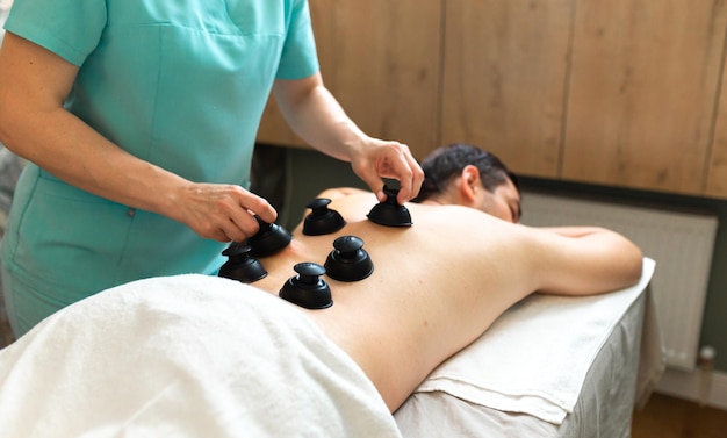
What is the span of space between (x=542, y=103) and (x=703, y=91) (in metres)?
0.44

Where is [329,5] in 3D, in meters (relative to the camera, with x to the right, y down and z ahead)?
(-0.12, -0.72, 2.52)

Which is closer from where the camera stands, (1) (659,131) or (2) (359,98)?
(1) (659,131)

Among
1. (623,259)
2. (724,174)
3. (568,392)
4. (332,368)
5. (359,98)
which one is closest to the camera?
(332,368)

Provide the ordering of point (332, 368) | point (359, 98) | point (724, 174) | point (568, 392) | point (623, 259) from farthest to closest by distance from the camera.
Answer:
point (359, 98) → point (724, 174) → point (623, 259) → point (568, 392) → point (332, 368)

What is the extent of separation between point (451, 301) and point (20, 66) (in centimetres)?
77

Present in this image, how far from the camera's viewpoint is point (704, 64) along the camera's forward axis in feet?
6.66

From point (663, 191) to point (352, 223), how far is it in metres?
1.22

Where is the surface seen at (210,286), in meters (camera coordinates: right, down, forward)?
(-0.21, 0.09, 1.01)

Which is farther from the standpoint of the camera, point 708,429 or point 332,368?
point 708,429

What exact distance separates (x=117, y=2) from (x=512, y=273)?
84 centimetres

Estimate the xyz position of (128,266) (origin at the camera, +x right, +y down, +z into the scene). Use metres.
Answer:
(-0.41, 0.08, 1.30)

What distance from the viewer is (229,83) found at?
1253 millimetres

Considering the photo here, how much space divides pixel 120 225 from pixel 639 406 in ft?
5.03

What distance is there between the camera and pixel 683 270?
91.7 inches

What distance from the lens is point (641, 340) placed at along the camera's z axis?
1.81 metres

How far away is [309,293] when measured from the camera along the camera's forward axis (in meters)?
1.11

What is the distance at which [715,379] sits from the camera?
8.13ft

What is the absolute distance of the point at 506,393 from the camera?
1.22 metres

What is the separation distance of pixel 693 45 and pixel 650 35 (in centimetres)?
12

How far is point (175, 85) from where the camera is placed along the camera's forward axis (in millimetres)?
1197

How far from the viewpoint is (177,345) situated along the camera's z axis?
0.90 m

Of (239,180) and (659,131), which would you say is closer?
(239,180)
